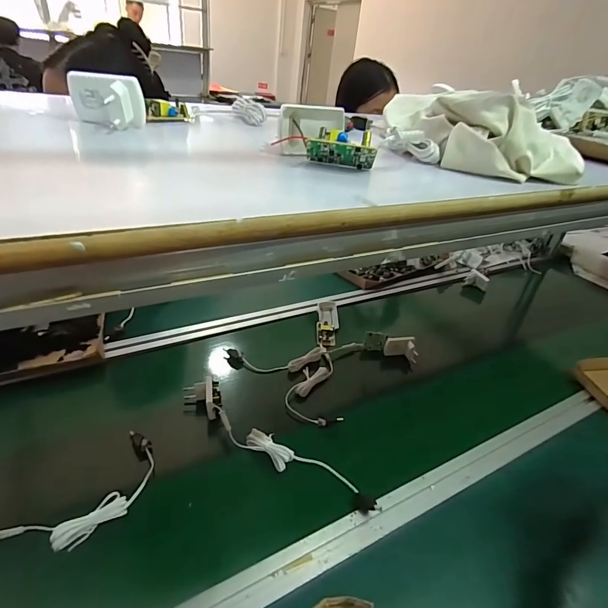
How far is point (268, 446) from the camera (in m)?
0.517
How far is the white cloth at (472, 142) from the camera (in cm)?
36.3
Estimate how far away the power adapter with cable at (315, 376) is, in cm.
70.0
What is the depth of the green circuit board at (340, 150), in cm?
30.7
